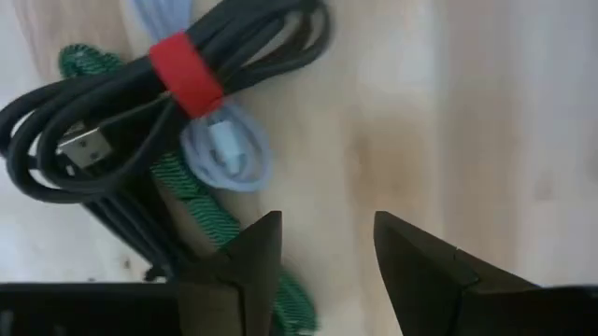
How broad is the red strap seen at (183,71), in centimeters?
1.5
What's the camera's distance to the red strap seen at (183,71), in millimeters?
98
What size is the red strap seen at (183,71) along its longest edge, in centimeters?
2.7
